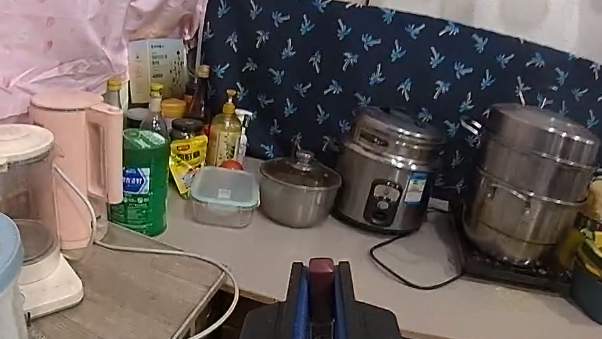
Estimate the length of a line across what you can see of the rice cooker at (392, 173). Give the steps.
Physical span ≈ 21.8 cm
Endpoints: (339, 160), (431, 183)
Span in the image = √((431 − 339)² + (183 − 160)²) = 95 px
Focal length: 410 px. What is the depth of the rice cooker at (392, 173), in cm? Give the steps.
Depth = focal length × physical span / span in the image = 410 × 21.8 / 95 = 94.1 cm
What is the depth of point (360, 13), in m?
1.070
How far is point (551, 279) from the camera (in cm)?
79.8
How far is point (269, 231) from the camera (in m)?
0.873
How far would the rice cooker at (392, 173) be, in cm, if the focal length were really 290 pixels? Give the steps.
Depth = focal length × physical span / span in the image = 290 × 21.8 / 95 = 66.5 cm
